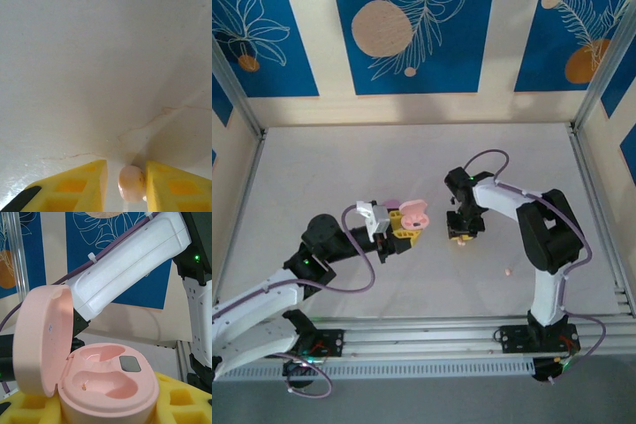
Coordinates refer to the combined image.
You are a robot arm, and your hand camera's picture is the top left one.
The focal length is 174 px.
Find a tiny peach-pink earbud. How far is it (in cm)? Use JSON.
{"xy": [131, 183], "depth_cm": 9.1}
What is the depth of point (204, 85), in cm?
7.0
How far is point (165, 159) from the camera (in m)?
0.093
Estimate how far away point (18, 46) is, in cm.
7.4
